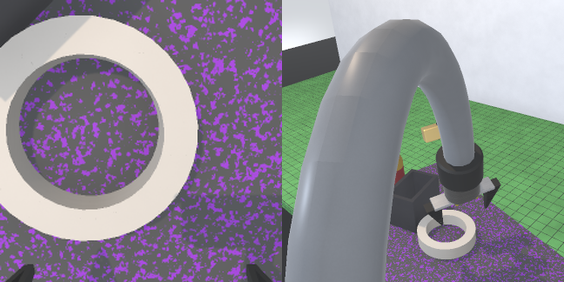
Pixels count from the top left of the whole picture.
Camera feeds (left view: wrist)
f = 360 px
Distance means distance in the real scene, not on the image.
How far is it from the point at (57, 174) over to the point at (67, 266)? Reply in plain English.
Around 0.057 m.
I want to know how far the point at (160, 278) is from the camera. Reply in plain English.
Around 0.217 m.
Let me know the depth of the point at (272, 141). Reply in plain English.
That's 0.208 m.
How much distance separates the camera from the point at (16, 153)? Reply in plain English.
It's roughly 0.186 m from the lens.
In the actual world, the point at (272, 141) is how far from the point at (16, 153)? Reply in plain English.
About 0.142 m, straight-line.
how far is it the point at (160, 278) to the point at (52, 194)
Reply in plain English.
Roughly 0.085 m in a straight line.
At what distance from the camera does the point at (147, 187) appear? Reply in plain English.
Maybe 0.183 m.
